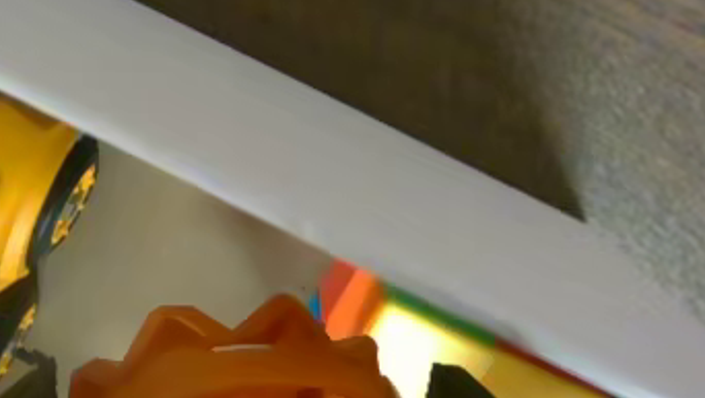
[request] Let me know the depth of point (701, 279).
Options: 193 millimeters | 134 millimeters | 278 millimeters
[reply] 193 millimeters
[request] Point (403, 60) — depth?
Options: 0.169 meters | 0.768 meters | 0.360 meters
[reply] 0.169 meters
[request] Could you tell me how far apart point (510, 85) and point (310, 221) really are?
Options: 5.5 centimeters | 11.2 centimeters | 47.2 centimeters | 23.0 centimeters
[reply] 11.2 centimeters
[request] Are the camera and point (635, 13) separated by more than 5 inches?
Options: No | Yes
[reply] Yes
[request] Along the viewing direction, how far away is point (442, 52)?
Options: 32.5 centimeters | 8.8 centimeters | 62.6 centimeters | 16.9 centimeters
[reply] 16.9 centimeters
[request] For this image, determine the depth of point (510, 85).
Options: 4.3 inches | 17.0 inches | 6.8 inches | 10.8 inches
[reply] 6.8 inches
